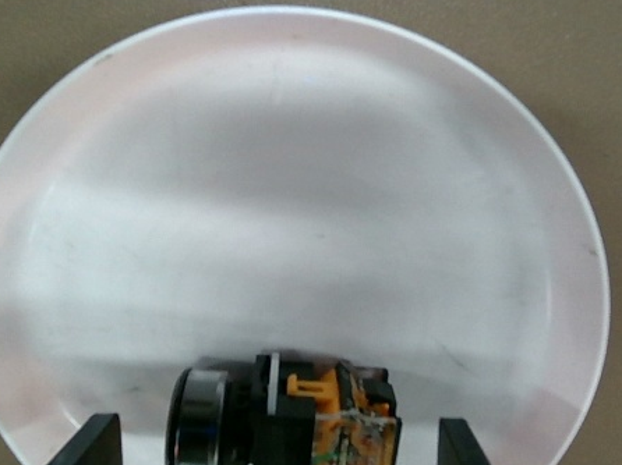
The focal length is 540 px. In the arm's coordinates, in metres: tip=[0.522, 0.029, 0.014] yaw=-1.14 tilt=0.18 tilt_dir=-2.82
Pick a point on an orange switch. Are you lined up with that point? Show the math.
Orange switch: pixel (282, 436)
Where the gripper would land: (284, 431)
Offset right in the image ≈ 0.001 m
Offset up in the image ≈ 0.006 m
Image right, in the arm's axes = (cos(yaw), sin(yaw)) = (cos(-1.14), sin(-1.14)) = (0.418, -0.909)
Image up, in the arm's axes = (-sin(yaw), cos(yaw)) = (0.909, 0.418)
Move = offset right × image right + offset up × image up = 0.001 × (0.418, -0.909) + 0.006 × (0.909, 0.418) = (0.006, 0.002) m
Goal = tip + move = (0.522, 0.029) + (0.006, 0.002) = (0.528, 0.031) m
Distance to move = √(0.006² + 0.002²) = 0.006 m
Lined up (within 0.02 m)? 0.006 < 0.02, so yes
